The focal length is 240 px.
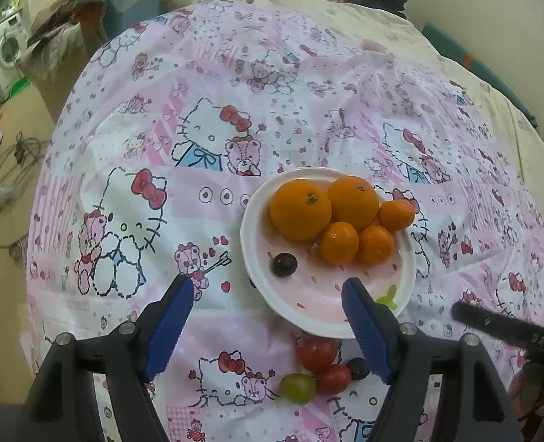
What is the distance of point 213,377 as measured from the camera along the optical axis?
16.6cm

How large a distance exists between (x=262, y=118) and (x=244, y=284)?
225 millimetres

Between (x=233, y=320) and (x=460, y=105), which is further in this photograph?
(x=460, y=105)

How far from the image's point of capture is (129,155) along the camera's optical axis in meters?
0.230

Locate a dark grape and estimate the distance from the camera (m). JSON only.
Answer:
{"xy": [358, 368], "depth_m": 0.186}

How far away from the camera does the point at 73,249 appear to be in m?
0.181

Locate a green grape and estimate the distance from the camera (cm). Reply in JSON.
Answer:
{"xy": [296, 388], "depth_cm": 16.5}

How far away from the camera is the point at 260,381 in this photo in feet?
0.581

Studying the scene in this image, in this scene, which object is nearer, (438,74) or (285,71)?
(285,71)

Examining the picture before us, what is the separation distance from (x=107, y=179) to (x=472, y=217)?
53.1 centimetres

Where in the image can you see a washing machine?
(6, 47)

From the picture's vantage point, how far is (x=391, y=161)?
341mm

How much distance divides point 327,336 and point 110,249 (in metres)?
0.205

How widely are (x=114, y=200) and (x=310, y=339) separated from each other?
23.2 centimetres

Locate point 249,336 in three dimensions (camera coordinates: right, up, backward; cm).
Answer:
(-2.0, -10.1, -19.3)

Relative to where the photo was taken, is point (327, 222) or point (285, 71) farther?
point (285, 71)

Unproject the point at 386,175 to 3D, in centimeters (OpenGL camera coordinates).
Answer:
(16.9, 6.6, -32.3)

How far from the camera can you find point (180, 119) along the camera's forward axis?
0.922ft

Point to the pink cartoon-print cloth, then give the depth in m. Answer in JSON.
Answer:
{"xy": [187, 161], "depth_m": 0.253}

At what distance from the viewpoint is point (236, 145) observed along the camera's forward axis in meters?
0.286

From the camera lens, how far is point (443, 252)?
27.7cm
